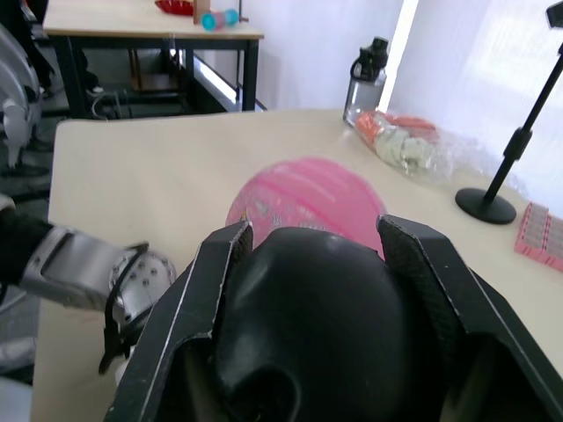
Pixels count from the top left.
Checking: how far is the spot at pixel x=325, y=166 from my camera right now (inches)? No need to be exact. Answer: 13 inches
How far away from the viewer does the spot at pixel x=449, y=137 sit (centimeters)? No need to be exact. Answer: 70 centimeters
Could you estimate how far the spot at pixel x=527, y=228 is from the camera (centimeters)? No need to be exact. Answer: 56 centimeters
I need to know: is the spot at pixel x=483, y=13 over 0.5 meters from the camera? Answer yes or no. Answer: yes
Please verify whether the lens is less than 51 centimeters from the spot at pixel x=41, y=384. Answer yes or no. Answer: yes
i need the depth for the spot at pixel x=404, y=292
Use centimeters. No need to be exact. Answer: 7 centimeters
